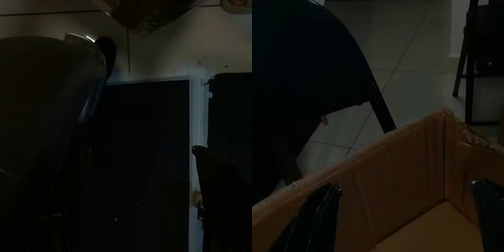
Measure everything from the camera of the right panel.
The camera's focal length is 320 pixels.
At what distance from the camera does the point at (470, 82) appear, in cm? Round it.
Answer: Depth: 94 cm.
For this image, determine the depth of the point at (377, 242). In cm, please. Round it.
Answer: The depth is 36 cm.
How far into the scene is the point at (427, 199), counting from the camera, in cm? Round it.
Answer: Estimated at 38 cm.
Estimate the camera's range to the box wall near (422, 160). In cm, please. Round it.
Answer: Its depth is about 35 cm.
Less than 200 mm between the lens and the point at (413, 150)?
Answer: no
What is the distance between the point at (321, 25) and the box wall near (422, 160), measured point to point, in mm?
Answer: Looks like 232 mm.
